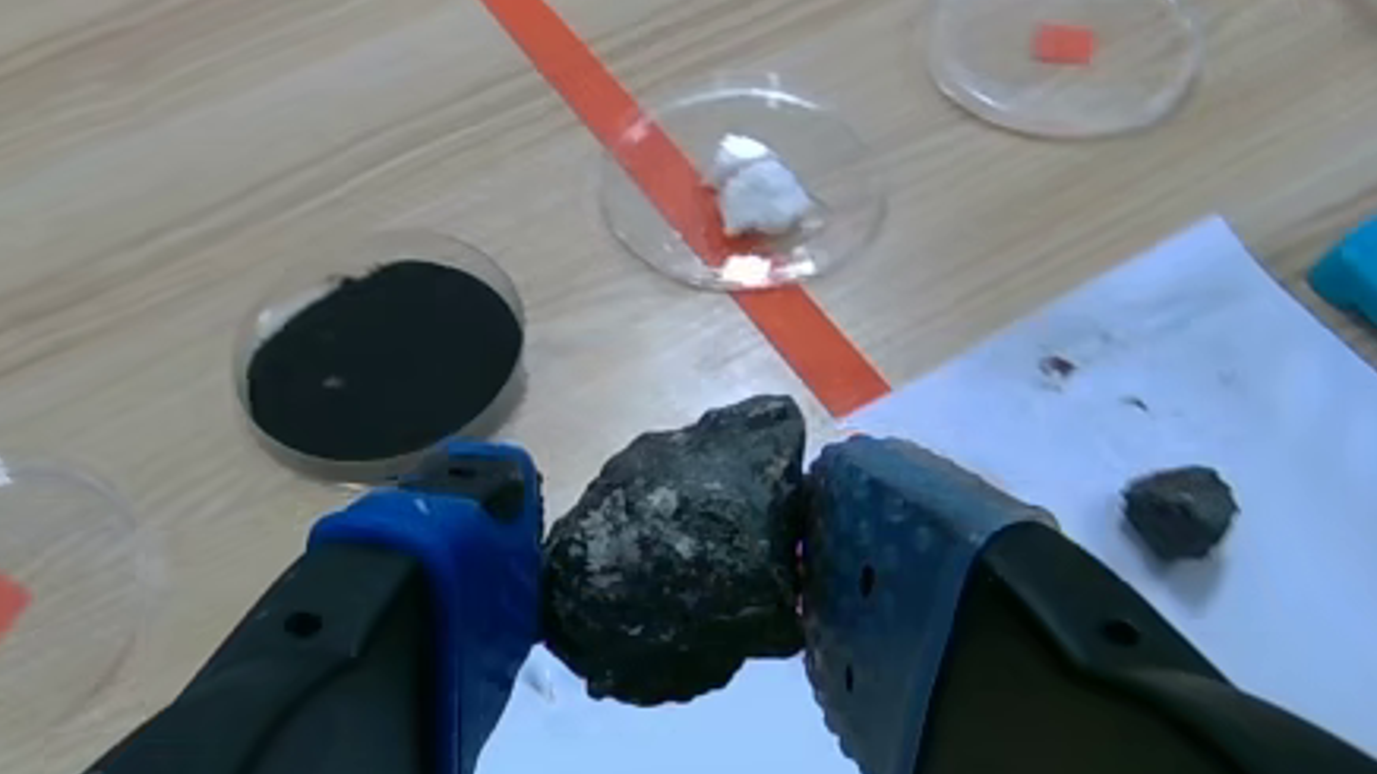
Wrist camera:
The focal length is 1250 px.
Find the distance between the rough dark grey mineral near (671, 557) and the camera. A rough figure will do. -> Roughly 0.13 m from the viewpoint.
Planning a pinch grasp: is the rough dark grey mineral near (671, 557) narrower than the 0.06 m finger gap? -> Yes
